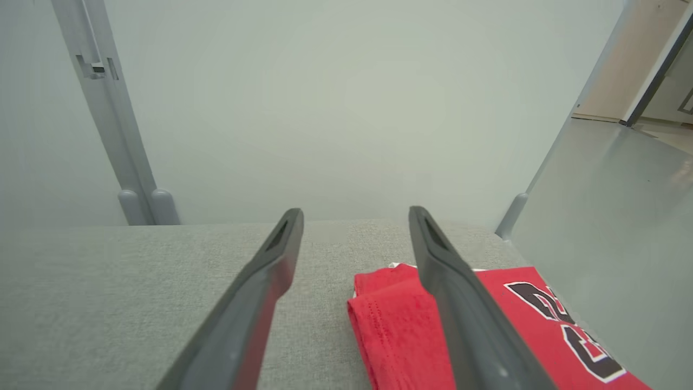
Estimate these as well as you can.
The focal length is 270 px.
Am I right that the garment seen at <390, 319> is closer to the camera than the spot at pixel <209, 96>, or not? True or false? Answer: True
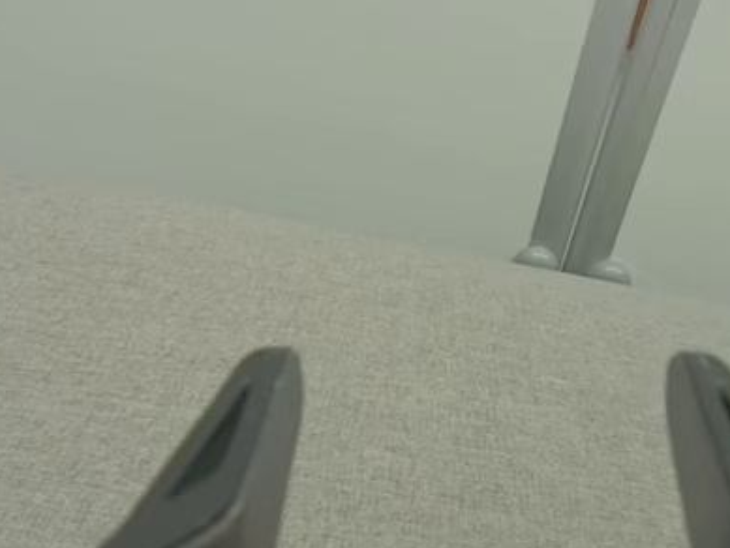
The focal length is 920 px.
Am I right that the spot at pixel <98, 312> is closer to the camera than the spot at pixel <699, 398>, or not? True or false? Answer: False
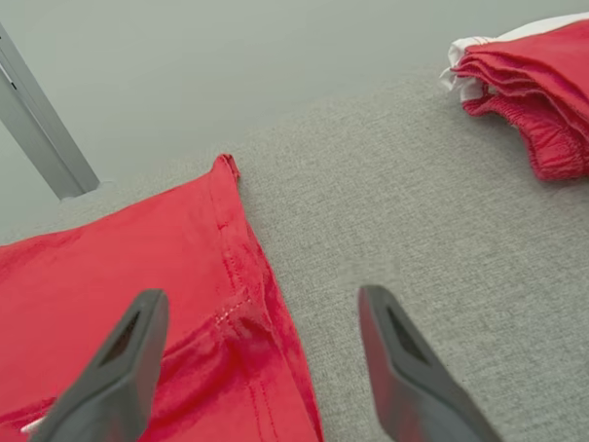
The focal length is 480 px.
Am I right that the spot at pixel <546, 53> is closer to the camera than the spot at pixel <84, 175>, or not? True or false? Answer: True
